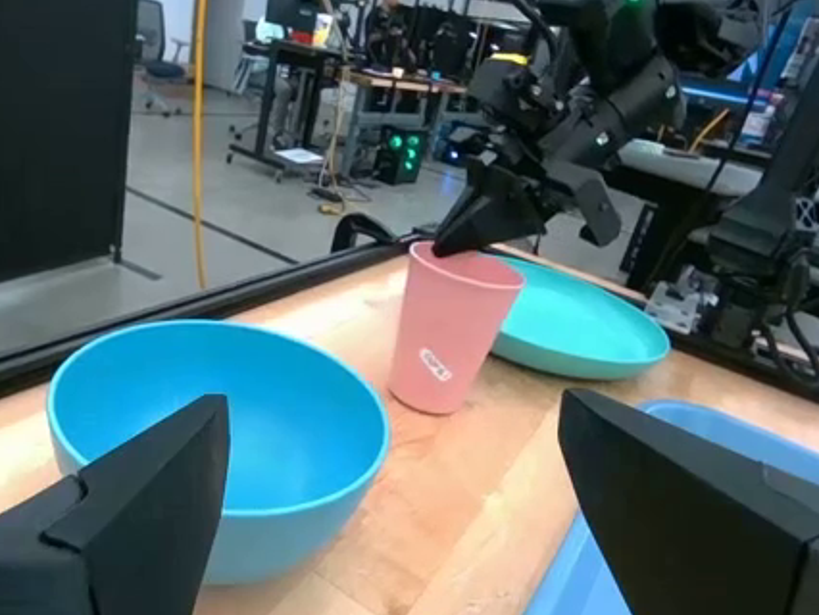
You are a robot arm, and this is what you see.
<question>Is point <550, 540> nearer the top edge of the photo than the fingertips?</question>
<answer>No.</answer>
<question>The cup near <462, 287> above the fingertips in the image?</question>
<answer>Yes.</answer>
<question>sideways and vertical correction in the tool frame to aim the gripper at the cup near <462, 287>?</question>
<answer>Aligning the claw with the cup near <462, 287> in gripper coordinates takes 72 millimeters right and 72 millimeters down.</answer>
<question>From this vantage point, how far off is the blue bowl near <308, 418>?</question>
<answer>The blue bowl near <308, 418> sits about 338 millimeters away.</answer>
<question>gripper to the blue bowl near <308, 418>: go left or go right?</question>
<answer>Hmm, left.</answer>
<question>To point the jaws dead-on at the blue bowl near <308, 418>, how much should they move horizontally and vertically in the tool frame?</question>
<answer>The alignment correction needed for the blue bowl near <308, 418> in the tool frame is 24 millimeters left and 119 millimeters down.</answer>
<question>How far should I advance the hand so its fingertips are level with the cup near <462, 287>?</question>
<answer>That'd be 283 millimeters.</answer>
